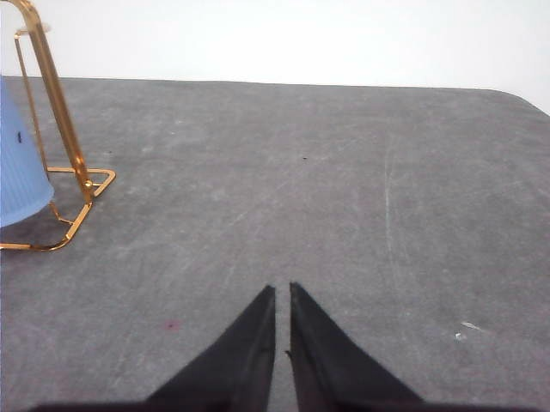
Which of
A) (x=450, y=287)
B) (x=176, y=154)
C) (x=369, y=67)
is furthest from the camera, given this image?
(x=369, y=67)

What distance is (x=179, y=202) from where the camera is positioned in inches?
14.41

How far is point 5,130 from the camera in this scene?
0.254 meters

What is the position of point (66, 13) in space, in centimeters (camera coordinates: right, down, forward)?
(-34.8, -31.0, 62.9)

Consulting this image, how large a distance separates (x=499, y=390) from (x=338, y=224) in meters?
0.169

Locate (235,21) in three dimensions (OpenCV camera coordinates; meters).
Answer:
(-0.076, -0.295, 0.626)

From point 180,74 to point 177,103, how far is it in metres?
0.121

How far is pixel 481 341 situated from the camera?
246 millimetres

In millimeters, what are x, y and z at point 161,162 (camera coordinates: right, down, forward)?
(-133, -47, 431)

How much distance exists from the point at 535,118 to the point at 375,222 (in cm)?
39.8

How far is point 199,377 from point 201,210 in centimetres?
28.9

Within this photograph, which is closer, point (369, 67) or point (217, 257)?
point (217, 257)

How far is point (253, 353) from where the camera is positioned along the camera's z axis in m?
0.083

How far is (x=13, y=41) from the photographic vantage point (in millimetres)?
655

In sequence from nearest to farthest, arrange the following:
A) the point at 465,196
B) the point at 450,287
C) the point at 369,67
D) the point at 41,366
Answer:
the point at 41,366 < the point at 450,287 < the point at 465,196 < the point at 369,67

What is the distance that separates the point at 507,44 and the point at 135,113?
0.588 meters

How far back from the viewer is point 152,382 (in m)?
0.218

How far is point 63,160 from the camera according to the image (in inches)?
16.90

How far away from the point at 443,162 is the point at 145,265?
1.117 feet

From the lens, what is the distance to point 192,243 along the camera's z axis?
12.48 inches

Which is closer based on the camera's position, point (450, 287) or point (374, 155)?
point (450, 287)

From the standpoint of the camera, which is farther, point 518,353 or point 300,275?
point 300,275

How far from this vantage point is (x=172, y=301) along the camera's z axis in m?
0.266
